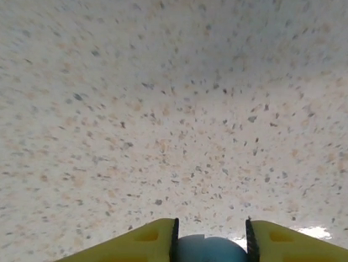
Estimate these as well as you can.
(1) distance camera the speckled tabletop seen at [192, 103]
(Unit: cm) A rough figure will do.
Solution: Approximately 18 cm.
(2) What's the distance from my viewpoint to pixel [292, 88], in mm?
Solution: Approximately 170 mm.
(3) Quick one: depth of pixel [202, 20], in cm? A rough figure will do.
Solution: Approximately 17 cm.
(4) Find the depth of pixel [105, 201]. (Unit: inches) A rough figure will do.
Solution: Approximately 8 in.
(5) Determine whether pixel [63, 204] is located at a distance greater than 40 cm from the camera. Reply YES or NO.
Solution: NO.
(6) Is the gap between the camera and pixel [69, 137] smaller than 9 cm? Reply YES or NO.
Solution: NO.
